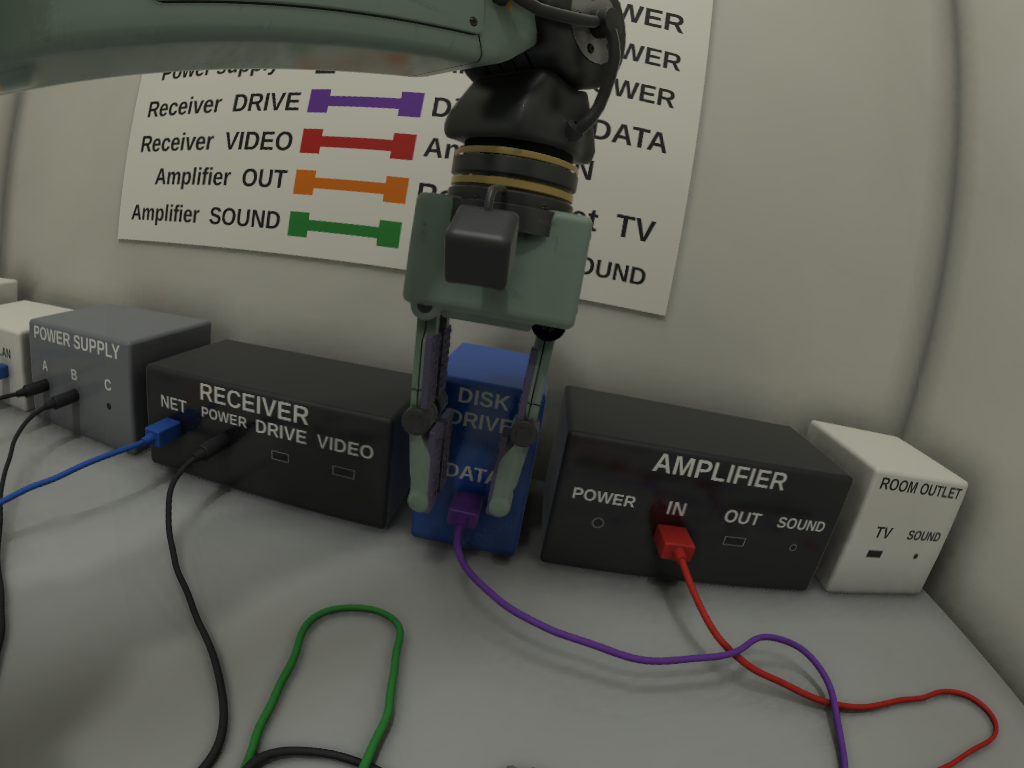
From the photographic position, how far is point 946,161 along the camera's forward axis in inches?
14.65

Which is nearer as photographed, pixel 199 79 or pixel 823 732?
pixel 823 732

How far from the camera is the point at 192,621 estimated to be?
8.56 inches

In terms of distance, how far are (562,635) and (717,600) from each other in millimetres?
150

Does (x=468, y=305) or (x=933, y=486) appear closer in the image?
(x=468, y=305)

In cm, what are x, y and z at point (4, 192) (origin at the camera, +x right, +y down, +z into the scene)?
(-74.0, -27.9, 45.8)

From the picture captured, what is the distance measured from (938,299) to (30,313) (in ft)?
3.259

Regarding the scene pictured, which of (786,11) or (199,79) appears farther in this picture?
(199,79)

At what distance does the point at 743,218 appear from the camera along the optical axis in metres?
0.414

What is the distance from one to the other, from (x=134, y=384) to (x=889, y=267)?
693mm

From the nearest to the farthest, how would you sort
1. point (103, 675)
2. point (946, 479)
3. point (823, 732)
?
1. point (103, 675)
2. point (823, 732)
3. point (946, 479)

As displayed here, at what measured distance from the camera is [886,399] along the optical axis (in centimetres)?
44.0

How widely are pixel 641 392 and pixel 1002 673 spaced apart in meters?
0.414

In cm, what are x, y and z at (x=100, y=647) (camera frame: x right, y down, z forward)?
(-20.4, 13.0, 17.6)

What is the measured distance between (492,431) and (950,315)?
0.466 meters

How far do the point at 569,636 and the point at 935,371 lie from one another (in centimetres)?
45.7

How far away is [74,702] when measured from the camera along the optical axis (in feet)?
0.459

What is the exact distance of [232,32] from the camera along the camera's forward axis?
0.360 feet

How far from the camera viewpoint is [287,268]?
459 mm

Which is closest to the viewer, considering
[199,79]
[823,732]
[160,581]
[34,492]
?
[823,732]

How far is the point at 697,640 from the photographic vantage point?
27.8 centimetres

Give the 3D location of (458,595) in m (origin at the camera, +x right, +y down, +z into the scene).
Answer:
(-0.032, 0.128, 0.295)

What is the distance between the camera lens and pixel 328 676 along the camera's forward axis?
0.694 feet
